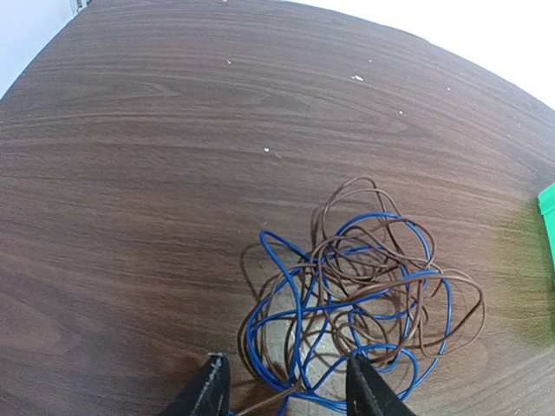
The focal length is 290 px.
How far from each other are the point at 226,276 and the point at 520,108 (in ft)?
1.68

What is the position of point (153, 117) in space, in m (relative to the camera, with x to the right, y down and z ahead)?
(-0.098, -0.074, 0.195)

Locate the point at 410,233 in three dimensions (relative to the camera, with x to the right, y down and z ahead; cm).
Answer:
(8.8, 1.2, 19.0)

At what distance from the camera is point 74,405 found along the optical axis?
10.3 cm

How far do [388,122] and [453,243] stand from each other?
0.12 metres

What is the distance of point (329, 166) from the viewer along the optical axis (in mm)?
202

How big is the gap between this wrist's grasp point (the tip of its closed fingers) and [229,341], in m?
0.06

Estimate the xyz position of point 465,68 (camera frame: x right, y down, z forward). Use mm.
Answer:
(280, -229, 353)

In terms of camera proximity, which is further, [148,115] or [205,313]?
[148,115]

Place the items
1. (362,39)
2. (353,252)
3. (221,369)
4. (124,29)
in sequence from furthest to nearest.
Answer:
1. (362,39)
2. (124,29)
3. (353,252)
4. (221,369)

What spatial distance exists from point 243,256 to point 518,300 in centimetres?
22.4

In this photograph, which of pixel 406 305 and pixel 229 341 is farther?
pixel 406 305

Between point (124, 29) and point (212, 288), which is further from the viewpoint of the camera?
point (124, 29)

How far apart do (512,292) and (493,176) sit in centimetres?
12.2

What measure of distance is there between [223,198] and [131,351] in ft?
0.34

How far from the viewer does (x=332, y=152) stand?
209 millimetres

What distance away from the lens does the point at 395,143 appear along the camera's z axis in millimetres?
229

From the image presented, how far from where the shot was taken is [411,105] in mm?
262

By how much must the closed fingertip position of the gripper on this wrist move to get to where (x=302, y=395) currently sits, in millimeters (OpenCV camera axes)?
(8, 37, 35)

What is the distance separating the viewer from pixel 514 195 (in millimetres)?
240

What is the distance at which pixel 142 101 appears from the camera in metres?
0.20

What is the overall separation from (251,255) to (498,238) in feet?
0.69

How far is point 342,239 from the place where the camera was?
177 mm

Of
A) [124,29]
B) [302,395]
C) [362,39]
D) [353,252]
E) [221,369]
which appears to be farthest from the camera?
[362,39]

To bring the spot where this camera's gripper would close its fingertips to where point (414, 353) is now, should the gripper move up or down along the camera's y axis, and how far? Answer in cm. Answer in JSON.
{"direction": "down", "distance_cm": 3.0}

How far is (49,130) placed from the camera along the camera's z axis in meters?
0.17

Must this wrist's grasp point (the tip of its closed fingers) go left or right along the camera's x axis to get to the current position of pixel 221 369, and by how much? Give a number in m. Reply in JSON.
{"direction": "left", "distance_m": 0.021}
